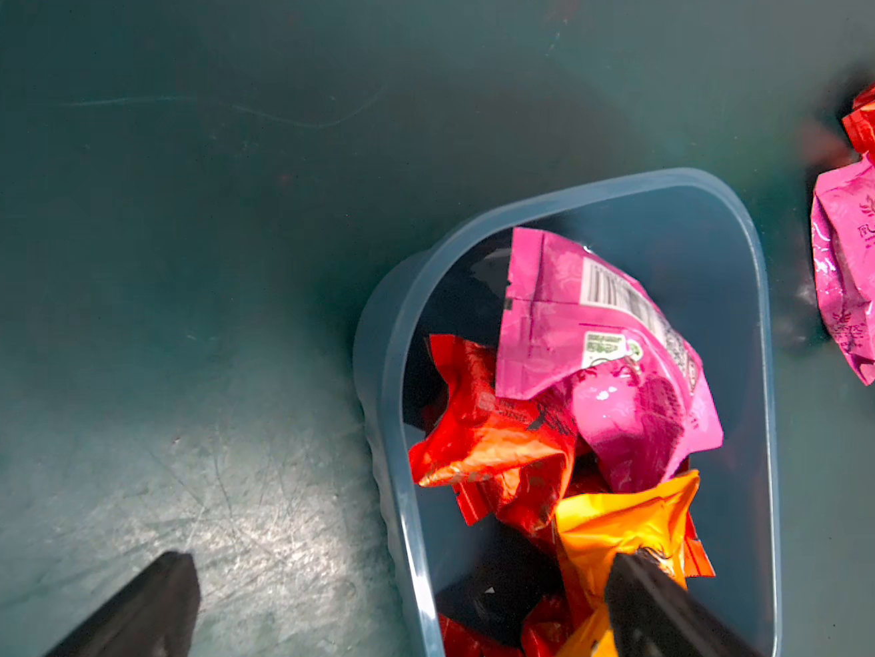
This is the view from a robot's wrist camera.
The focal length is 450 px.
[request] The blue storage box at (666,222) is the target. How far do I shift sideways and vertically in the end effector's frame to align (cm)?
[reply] You'd move 10.2 cm to the right and 4.5 cm up.
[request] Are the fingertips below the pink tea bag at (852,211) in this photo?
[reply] Yes.
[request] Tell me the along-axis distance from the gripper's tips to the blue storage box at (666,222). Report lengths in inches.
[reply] Something like 4.4 in.
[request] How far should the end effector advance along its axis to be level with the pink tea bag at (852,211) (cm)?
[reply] 21.2 cm or so.
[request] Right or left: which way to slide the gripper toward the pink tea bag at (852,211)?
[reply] I'd say right.
